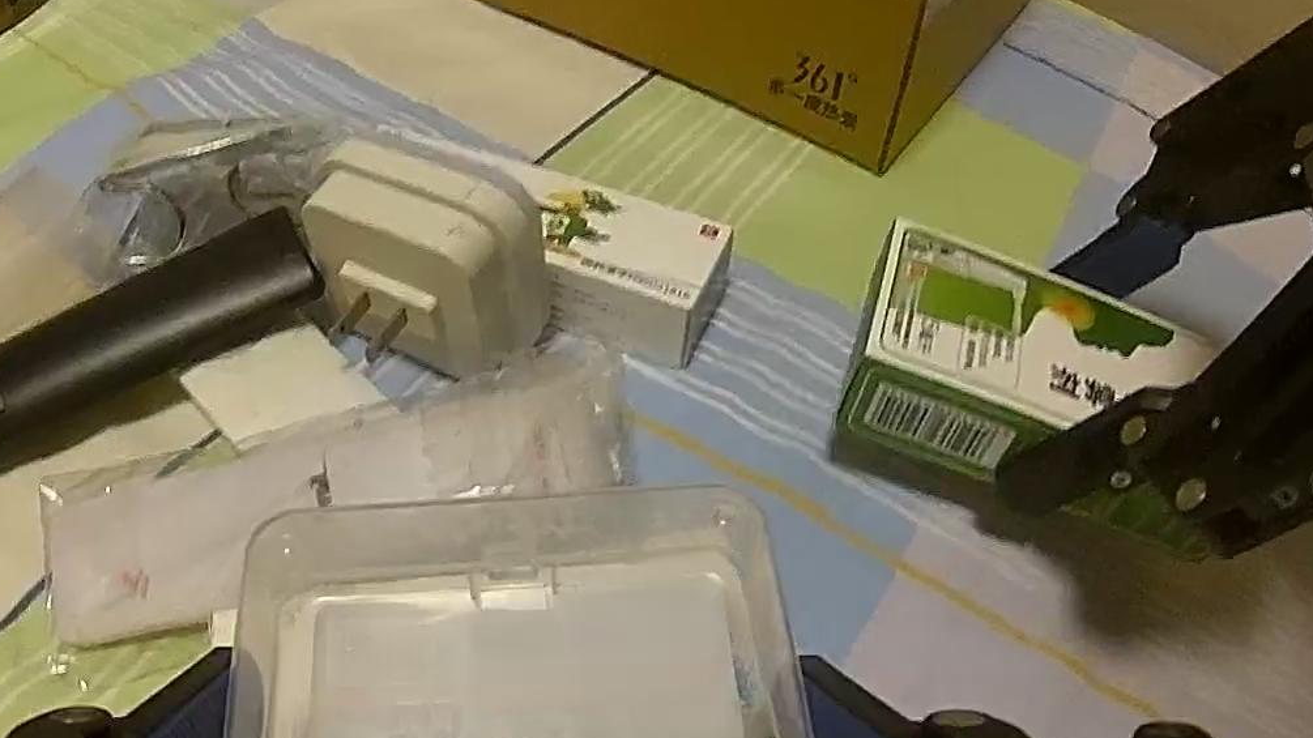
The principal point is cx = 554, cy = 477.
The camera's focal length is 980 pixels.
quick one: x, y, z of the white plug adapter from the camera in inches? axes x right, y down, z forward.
(-0.9, -1.7, 9.1)

